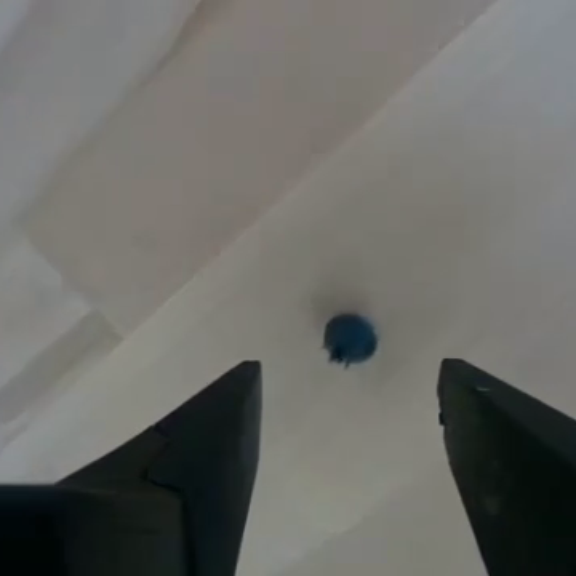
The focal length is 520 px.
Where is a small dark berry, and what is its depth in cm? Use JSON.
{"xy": [351, 338], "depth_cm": 14.6}
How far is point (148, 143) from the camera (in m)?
0.14
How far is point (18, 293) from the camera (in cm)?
15.5
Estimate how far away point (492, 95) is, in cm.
13.1
